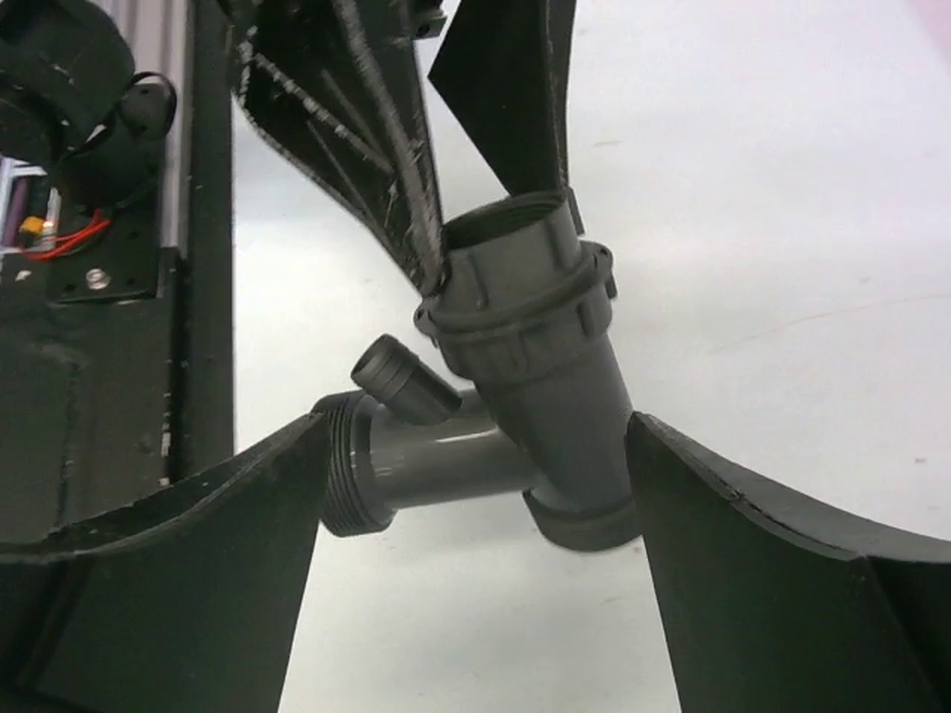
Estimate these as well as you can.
Query: To slide the ribbed collar until it touches the threaded side branch, which way, right or left, must the ribbed collar be pushed as seen in the image?
Options: right | left
Result: left
Query: Which side of the threaded side branch, right or left, should a spoon go if it must sit between the threaded side branch and the ribbed collar in the picture?
Options: left | right
Result: right
